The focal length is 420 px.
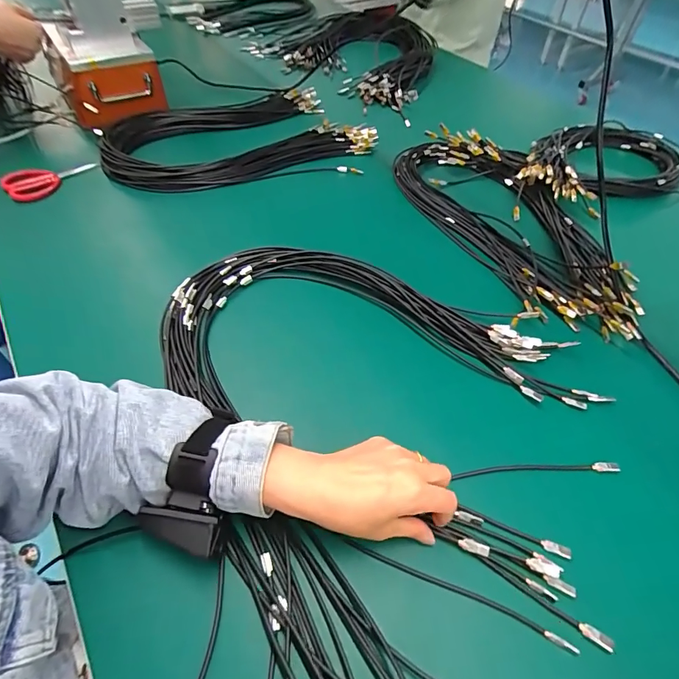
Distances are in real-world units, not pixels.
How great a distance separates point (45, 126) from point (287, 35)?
0.82 metres

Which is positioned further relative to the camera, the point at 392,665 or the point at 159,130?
the point at 159,130

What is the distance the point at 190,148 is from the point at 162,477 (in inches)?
29.56

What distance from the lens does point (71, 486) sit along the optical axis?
0.31 meters

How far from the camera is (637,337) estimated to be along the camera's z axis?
1.637ft

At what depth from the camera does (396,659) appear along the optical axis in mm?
307

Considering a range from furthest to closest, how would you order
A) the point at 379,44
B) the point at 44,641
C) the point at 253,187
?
the point at 379,44, the point at 253,187, the point at 44,641

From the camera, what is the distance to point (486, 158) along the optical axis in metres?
0.76

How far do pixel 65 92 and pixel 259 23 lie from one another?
0.82 meters

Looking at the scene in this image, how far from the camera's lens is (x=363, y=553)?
35.1cm

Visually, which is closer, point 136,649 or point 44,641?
point 44,641

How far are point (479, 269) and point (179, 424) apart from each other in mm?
611

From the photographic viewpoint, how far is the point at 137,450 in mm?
328

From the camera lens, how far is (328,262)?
0.56 m

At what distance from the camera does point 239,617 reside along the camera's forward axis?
0.36m

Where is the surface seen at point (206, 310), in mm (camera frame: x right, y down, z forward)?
(-161, -35, 509)

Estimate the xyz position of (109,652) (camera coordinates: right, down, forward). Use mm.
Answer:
(-187, 254, 349)

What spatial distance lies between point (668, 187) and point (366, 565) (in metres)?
0.86

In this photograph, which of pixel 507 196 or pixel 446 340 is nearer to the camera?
pixel 446 340

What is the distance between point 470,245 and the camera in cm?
63.6

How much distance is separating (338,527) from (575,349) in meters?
0.36

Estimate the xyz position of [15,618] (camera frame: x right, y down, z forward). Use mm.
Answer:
(-184, 158, 245)

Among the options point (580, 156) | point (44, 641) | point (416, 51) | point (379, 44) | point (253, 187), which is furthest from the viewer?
point (379, 44)
